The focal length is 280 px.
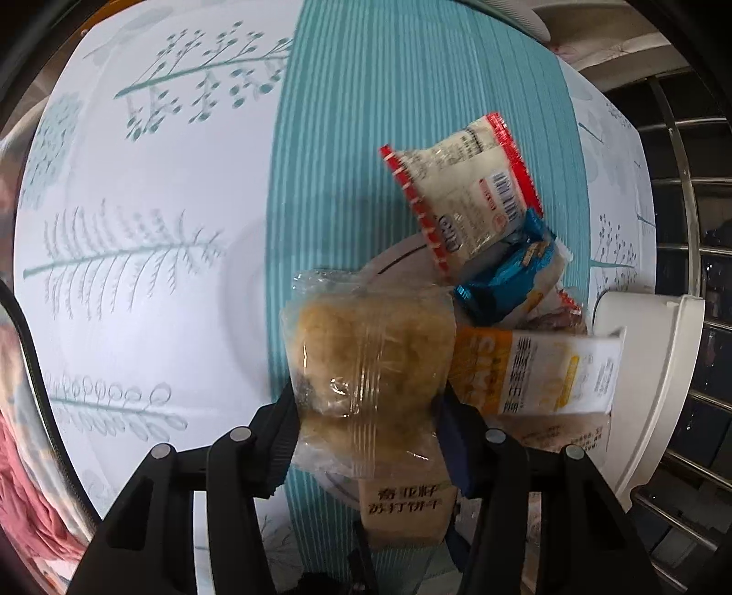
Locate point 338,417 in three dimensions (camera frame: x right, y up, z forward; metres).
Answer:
(-0.009, -0.039, 0.098)

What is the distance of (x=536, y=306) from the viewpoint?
13.8cm

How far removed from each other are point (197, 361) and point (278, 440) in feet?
0.22

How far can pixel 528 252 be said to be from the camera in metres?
0.12

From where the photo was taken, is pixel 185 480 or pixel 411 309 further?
pixel 411 309

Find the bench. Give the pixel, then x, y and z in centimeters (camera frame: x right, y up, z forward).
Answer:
(137, 275), at (-10.9, 1.7, 10.3)

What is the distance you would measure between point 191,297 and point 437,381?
0.11 m

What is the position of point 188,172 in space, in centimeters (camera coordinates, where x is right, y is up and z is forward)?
(-8.3, 6.5, 10.2)

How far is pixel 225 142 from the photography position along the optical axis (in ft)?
0.34

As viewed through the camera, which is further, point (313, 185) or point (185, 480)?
point (313, 185)

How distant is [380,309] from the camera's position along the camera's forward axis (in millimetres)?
95

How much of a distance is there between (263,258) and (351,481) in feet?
0.45

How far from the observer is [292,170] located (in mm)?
114

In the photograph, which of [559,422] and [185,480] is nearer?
[185,480]

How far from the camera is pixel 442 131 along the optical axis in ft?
0.42

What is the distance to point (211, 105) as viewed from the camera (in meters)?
0.10

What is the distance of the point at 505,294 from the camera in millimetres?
132

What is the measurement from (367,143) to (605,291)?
0.23m
